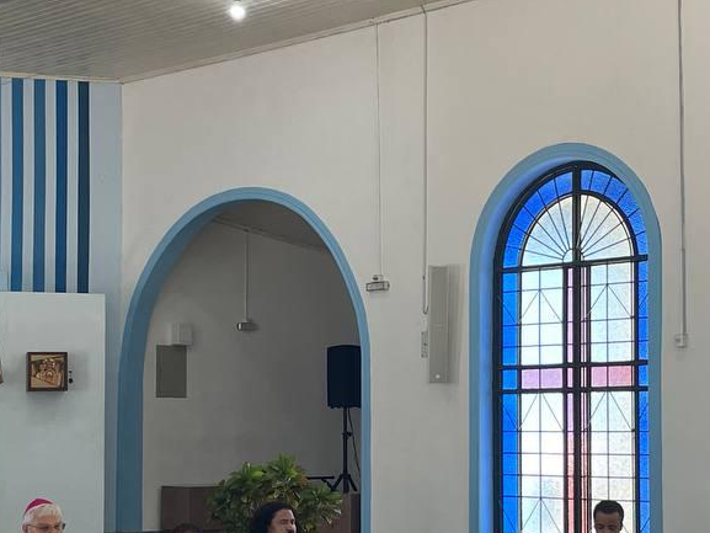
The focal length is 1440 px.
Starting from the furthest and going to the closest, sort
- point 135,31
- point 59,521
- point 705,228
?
point 135,31 > point 705,228 > point 59,521

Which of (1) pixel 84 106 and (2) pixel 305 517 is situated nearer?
(2) pixel 305 517

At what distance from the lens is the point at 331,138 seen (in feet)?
37.9

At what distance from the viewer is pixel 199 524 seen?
13288 millimetres

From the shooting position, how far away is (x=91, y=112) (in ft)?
42.4

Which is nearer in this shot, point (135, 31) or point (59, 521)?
point (59, 521)

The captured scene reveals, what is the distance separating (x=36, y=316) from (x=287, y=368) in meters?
3.52

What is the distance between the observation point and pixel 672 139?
31.2 ft

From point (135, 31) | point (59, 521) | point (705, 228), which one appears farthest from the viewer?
point (135, 31)

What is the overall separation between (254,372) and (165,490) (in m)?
1.78

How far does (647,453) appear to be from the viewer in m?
9.64

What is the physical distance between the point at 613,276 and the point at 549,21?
1.84 m

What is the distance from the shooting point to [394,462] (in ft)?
35.7

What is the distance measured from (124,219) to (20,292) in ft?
4.03

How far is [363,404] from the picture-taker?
1108 centimetres

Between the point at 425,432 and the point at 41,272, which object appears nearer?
the point at 425,432

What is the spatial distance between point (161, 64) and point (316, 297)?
3.64m

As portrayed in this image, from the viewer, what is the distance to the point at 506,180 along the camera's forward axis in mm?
10349

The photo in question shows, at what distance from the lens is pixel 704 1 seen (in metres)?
9.44

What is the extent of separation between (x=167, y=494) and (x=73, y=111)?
3562mm

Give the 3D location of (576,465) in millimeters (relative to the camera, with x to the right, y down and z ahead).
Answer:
(1563, 1406, 10114)

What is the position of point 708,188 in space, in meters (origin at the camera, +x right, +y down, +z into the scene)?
(2.26, -0.49, 9.31)

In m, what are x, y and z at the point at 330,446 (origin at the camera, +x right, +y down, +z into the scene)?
(-0.26, 1.91, 15.27)
